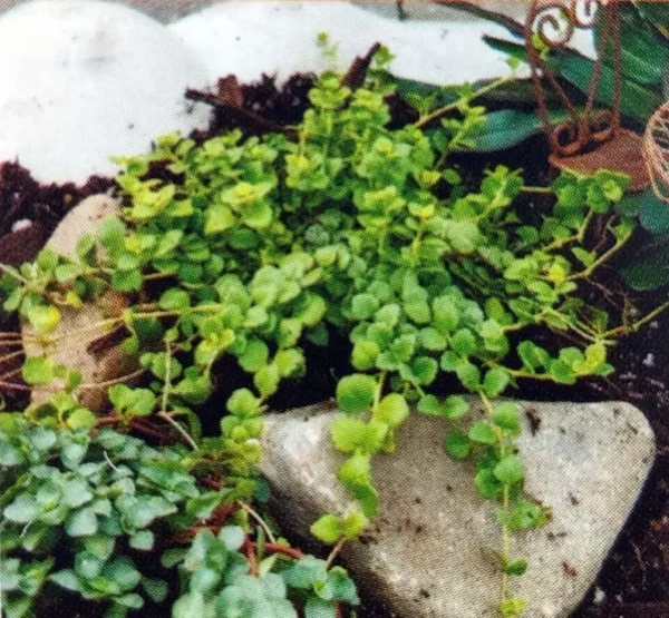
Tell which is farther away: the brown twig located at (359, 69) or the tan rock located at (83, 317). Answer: the brown twig
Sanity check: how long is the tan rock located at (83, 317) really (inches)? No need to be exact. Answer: 4 inches
